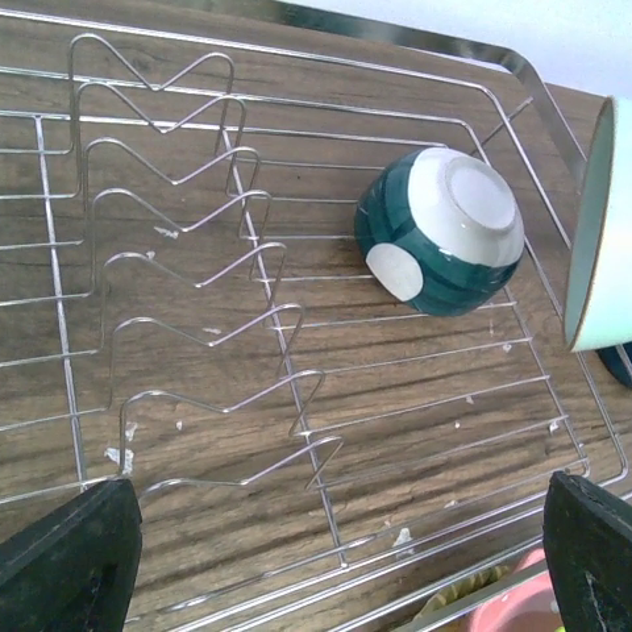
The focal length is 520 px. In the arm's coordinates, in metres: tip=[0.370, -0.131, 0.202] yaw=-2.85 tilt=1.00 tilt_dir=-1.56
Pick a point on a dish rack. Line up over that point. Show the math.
Dish rack: at (150, 306)
Where the gripper would land: (184, 568)
Offset right in the picture ≈ -0.039 m
Offset up in the picture ≈ 0.136 m
Picture right, in the arm's axes = (cos(yaw), sin(yaw)) = (cos(-2.85), sin(-2.85)) = (-0.958, -0.287)
Picture up, in the arm's axes = (-sin(yaw), cos(yaw)) = (0.287, -0.958)
Move = offset right × picture right + offset up × picture up = -0.039 × (-0.958, -0.287) + 0.136 × (0.287, -0.958) = (0.076, -0.119) m
New position = tip + move = (0.370, -0.131) + (0.076, -0.119) = (0.446, -0.250) m
Length of the move = √(0.076² + (-0.119)²) = 0.141 m
Lined up already (within 0.02 m)? 0.141 ≥ 0.02, so no
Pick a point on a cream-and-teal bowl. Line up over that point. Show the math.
Cream-and-teal bowl: at (436, 223)
Where the gripper would land: (184, 568)
Offset right in the picture ≈ 0.108 m
Offset up in the picture ≈ 0.184 m
Picture right, in the arm's axes = (cos(yaw), sin(yaw)) = (cos(-2.85), sin(-2.85)) = (-0.958, -0.287)
Picture up, in the arm's axes = (-sin(yaw), cos(yaw)) = (0.287, -0.958)
Move = offset right × picture right + offset up × picture up = 0.108 × (-0.958, -0.287) + 0.184 × (0.287, -0.958) = (-0.051, -0.207) m
New position = tip + move = (0.370, -0.131) + (-0.051, -0.207) = (0.319, -0.338) m
Length of the move = √((-0.051)² + (-0.207)²) = 0.213 m
Lined up already (within 0.02 m)? 0.213 ≥ 0.02, so no
